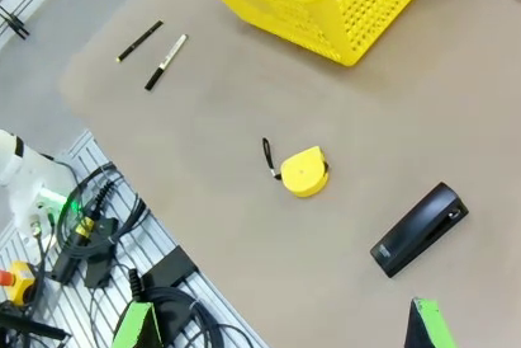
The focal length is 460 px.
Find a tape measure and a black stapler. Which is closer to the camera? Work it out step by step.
Tape measure: at (303, 174), depth ≈ 59.0 cm
Black stapler: at (441, 210), depth ≈ 46.4 cm
Depths: 46.4 < 59.0
Closer: black stapler
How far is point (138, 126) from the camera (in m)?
0.823
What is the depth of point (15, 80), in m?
3.158
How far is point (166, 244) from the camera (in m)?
0.852
